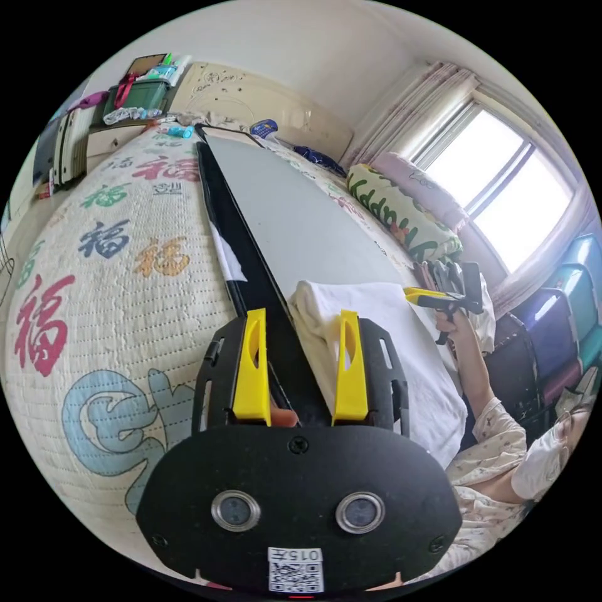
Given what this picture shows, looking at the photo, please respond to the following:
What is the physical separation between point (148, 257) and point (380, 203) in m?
2.282

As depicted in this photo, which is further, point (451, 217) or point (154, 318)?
point (451, 217)

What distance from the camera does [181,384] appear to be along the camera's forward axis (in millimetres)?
251

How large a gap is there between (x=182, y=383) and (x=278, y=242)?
0.476m

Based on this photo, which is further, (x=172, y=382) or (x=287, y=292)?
(x=287, y=292)

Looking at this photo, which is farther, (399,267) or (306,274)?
(399,267)

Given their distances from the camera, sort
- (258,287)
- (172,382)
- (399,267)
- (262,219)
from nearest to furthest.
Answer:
(172,382) < (258,287) < (262,219) < (399,267)

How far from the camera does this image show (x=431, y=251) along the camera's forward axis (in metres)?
1.462

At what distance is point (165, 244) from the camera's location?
14.38 inches

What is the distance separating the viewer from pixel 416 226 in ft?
5.044

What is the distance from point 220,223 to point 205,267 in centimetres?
18.8

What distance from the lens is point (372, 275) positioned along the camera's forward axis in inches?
29.26

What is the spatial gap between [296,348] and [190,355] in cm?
22.2

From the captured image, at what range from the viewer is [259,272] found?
17.99 inches

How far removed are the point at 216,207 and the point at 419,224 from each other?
74.91 inches

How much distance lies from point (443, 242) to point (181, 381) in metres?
2.127

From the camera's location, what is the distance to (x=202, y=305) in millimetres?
347

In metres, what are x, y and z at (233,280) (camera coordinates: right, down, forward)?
(-0.167, -0.065, 0.405)

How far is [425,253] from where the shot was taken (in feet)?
4.932

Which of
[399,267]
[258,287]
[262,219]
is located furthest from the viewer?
[399,267]

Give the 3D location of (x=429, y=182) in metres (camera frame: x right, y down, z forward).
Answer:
(1.516, -1.483, 1.458)

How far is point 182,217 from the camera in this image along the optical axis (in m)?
0.444

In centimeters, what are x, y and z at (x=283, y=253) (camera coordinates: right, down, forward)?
(-5.9, -16.8, 53.6)
